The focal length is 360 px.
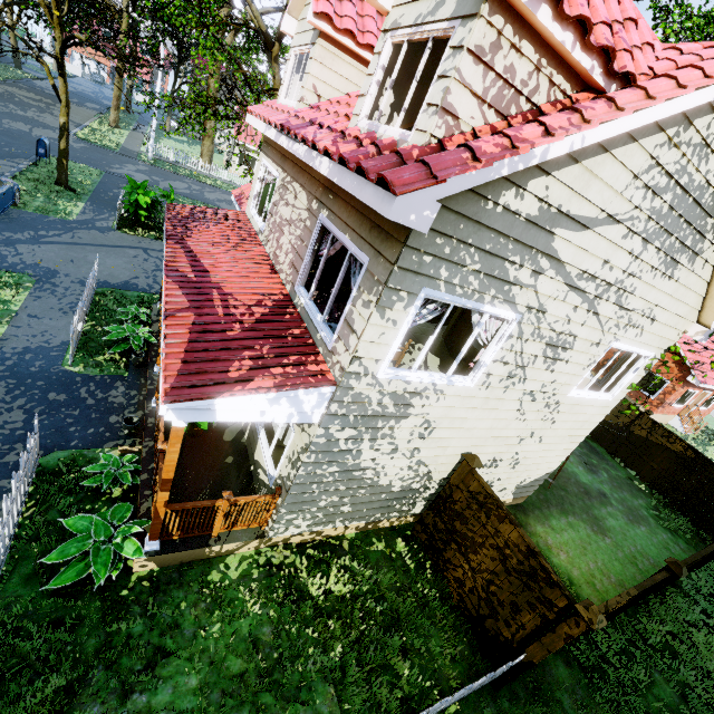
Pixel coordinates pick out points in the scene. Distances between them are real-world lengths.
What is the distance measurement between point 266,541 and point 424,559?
3484 millimetres

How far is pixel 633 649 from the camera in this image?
7812mm

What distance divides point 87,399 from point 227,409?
551 centimetres

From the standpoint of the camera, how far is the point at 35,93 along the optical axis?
109 ft

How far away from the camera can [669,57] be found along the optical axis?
14.3ft

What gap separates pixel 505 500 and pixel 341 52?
37.6 feet

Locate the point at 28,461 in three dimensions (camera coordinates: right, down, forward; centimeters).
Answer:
(-507, 161, 550)

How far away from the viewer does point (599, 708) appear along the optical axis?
6.55 meters

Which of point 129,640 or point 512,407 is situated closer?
point 129,640

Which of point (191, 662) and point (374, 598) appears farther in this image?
point (374, 598)

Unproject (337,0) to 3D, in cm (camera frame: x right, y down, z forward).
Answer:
(-37, -683, 684)

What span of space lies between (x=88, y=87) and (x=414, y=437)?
238 ft

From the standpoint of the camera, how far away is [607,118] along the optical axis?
3.59 m

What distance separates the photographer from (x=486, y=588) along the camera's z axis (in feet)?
21.4

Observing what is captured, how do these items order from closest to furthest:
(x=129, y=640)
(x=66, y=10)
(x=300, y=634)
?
(x=129, y=640)
(x=300, y=634)
(x=66, y=10)

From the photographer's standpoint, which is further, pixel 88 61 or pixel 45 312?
pixel 88 61

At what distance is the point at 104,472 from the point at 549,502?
11.9 metres

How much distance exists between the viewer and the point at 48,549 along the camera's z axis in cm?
524

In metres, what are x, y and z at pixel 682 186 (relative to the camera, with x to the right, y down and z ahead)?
(4.62, -2.41, 5.07)

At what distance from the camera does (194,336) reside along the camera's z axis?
4.99m

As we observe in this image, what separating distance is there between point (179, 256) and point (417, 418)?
5550mm

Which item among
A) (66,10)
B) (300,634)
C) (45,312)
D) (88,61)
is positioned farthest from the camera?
(88,61)

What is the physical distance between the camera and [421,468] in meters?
7.00
